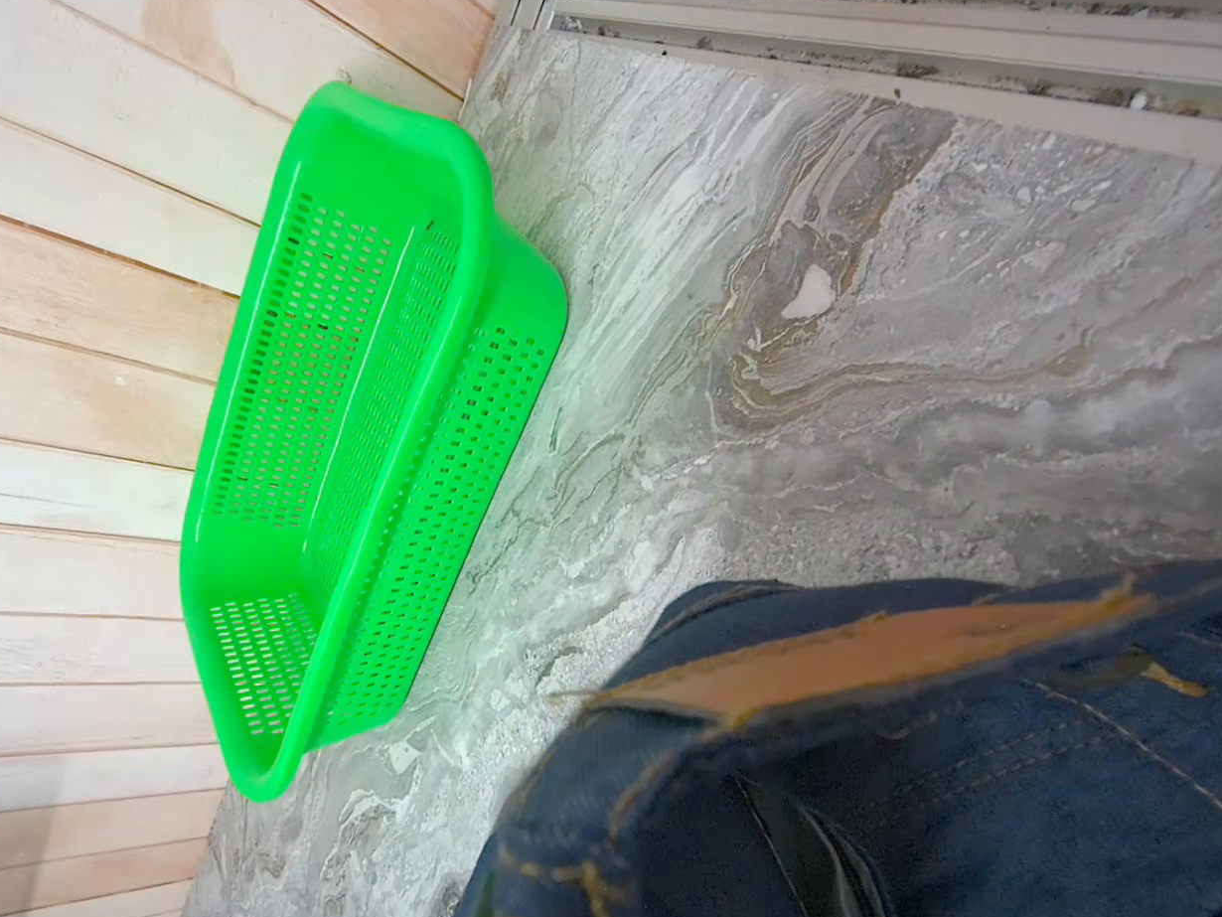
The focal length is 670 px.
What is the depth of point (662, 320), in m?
0.324
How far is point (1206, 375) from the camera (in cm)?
18.3
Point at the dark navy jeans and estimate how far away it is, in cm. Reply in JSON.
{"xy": [1180, 835], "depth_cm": 17.3}
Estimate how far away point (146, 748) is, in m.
0.657
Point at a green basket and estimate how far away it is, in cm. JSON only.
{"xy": [405, 308], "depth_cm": 49.5}
